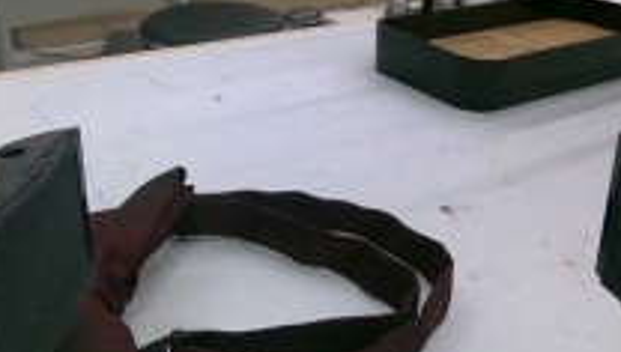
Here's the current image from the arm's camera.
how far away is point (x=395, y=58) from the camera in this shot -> Looks like 38.9 cm.
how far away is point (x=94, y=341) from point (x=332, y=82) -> Around 27.4 cm.
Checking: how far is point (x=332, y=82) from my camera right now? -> Close to 39.3 cm.
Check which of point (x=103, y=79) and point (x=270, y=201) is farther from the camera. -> That's point (x=103, y=79).
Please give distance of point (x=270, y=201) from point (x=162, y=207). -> I get 4.4 cm.
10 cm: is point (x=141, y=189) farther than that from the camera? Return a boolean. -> True
